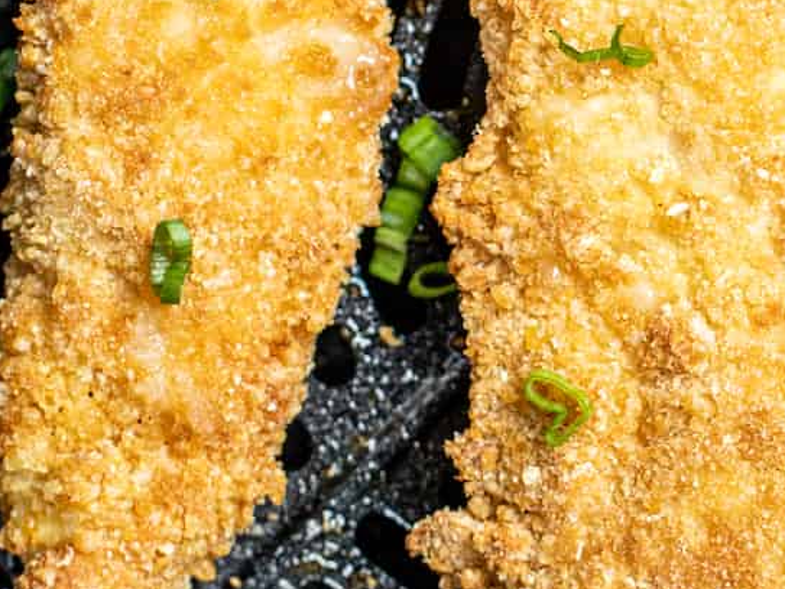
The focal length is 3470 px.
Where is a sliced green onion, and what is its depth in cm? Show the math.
Position in the image: (406, 196)
Edges: (380, 281), (432, 120)
Size in pixels = √((432 − 380)² + (281 − 120)²) = 169 px
Physical size ≈ 2.3 cm
Distance = focal length × physical size ÷ size in pixels = 3470 × 2.3 ÷ 169 = 47.2 cm
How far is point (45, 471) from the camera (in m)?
0.458
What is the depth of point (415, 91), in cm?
47.8
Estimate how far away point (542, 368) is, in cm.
46.0
